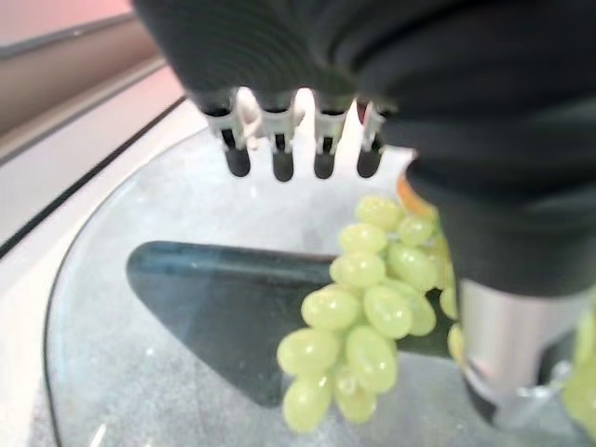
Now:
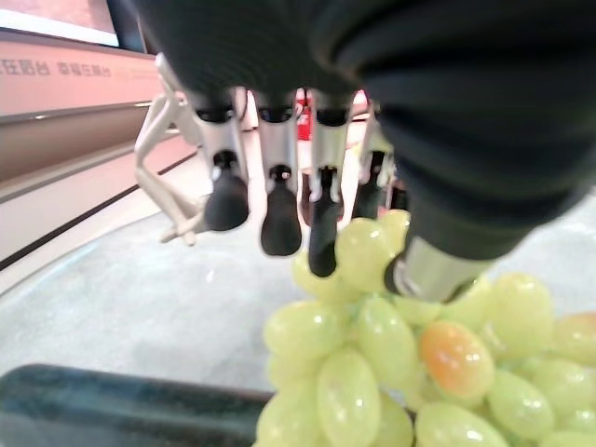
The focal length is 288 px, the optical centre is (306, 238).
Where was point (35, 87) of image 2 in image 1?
out of view
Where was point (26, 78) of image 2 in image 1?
out of view
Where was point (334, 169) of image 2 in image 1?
moved
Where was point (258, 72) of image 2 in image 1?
on the gripper
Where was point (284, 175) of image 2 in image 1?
moved
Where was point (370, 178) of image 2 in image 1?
moved
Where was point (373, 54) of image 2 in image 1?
on the gripper
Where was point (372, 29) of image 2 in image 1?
on the gripper
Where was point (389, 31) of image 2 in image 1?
on the gripper
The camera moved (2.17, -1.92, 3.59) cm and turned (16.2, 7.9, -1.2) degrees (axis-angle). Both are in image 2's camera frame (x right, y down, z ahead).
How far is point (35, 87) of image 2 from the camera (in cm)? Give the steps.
Match in image 1: out of view, so can't triangulate
Depth ≈ 126.3 cm
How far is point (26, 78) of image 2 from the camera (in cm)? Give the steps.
Match in image 1: out of view, so can't triangulate
Depth ≈ 121.5 cm
